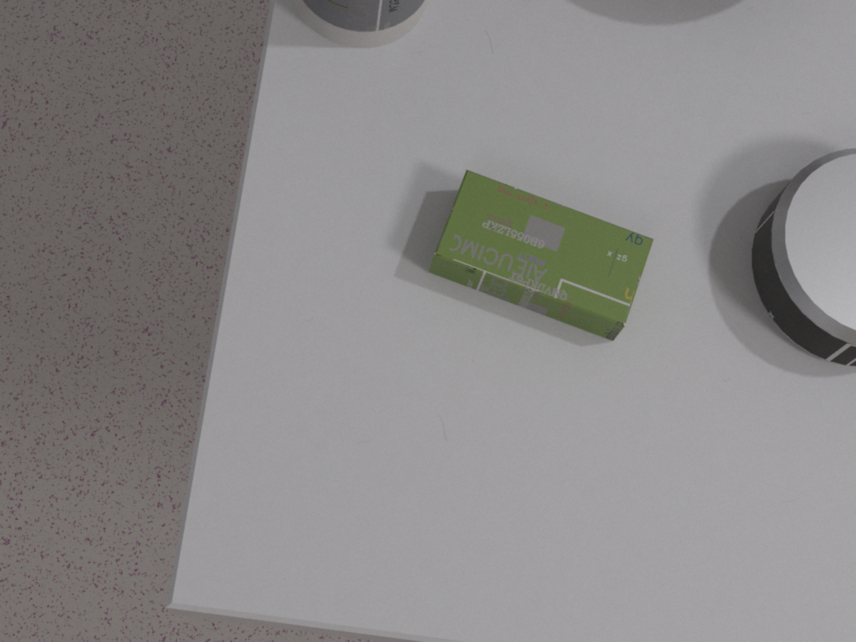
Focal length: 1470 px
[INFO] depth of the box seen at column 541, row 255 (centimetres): 58.0
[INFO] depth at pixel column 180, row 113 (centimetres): 159.3
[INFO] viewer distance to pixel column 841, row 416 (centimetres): 59.7
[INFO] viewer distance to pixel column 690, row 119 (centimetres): 62.8
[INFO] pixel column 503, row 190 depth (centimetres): 58.6
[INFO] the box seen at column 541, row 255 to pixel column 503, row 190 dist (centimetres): 3.1
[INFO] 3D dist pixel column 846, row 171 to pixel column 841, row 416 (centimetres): 9.9
